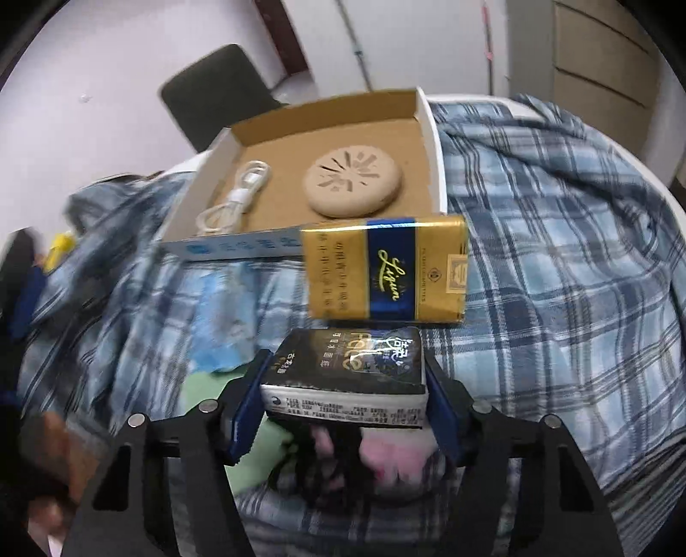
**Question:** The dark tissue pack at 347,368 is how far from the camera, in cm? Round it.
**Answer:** Close to 10cm.

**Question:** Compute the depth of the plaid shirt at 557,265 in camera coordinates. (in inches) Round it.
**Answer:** About 5in from the camera.

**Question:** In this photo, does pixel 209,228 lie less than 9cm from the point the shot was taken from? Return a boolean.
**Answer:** False

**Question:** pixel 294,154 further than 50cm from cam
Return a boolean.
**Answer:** False

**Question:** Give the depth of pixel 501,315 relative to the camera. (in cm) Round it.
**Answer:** 14cm, roughly.

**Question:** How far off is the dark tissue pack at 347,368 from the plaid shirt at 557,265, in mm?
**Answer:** It comes to 150mm.

